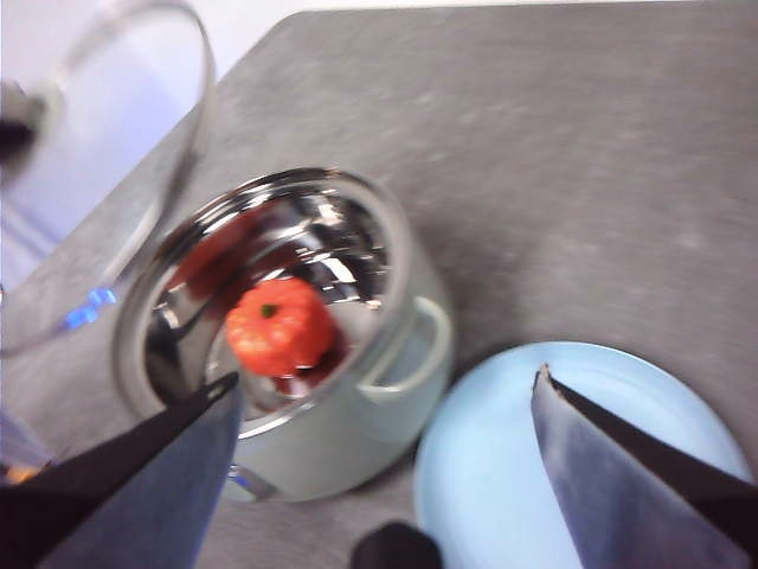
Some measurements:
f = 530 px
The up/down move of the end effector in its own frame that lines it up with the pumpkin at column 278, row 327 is 9.8 centimeters down.
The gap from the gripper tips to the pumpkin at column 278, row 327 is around 26.6 centimeters.
